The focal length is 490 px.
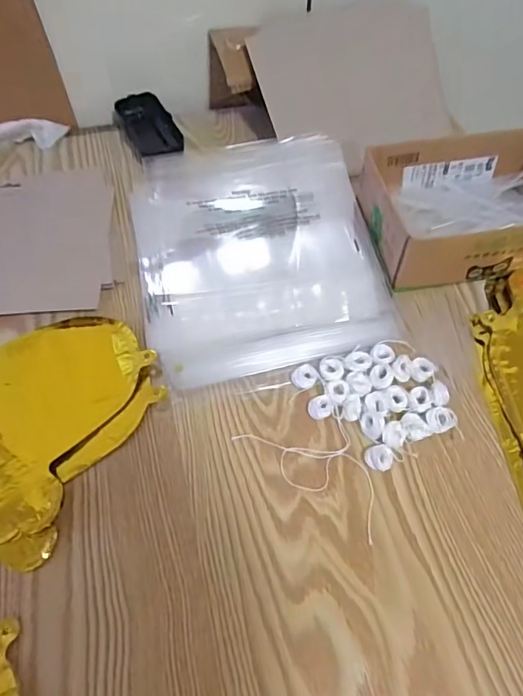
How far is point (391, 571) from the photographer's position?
1.095 ft

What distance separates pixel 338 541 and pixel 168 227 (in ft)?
1.084

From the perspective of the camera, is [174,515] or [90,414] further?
[90,414]

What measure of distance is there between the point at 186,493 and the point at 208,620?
3.35 inches

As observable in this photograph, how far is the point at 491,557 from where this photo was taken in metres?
0.339

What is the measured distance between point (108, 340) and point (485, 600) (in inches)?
13.65

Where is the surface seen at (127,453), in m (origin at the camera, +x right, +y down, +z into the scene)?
(-0.105, 0.082, 0.378)

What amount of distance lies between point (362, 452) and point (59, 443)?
0.234 meters

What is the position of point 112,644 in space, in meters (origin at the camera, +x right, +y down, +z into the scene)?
(-0.096, 0.190, 0.312)

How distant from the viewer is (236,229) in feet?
1.600

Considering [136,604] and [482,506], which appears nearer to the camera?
[136,604]

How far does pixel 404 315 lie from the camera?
446mm

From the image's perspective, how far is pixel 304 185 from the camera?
512 mm

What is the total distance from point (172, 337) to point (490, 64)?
148.1 centimetres

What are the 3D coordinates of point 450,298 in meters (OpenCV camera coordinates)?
(0.178, -0.047, 0.460)

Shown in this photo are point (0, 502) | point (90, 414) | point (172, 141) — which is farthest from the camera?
point (172, 141)

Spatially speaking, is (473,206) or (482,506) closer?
(482,506)

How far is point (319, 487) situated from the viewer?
362 mm

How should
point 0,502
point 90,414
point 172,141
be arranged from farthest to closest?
point 172,141, point 90,414, point 0,502

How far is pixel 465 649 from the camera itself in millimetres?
310

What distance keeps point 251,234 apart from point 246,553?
295 millimetres

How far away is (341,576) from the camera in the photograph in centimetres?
33.2

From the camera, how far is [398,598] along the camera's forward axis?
32.5 centimetres
